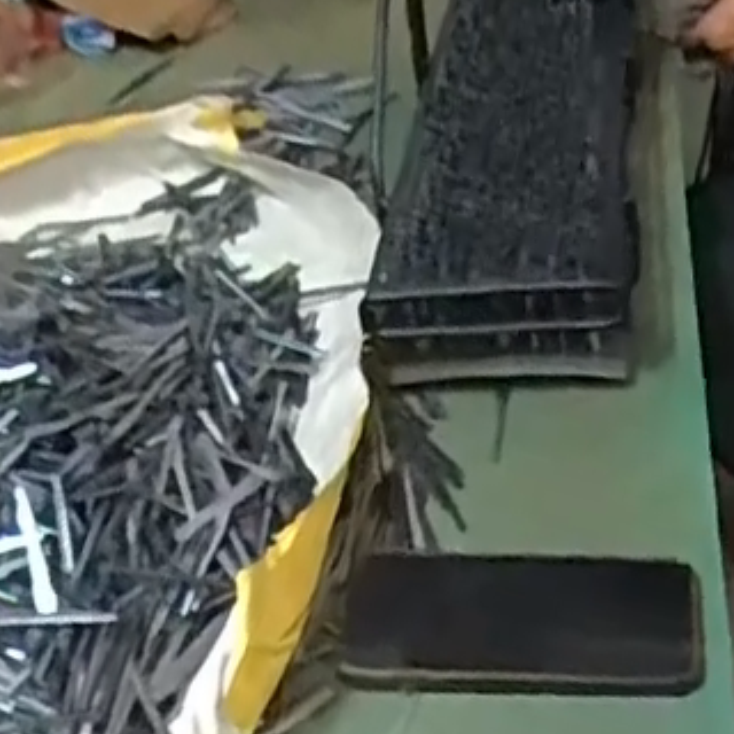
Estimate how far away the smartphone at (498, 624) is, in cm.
60.5
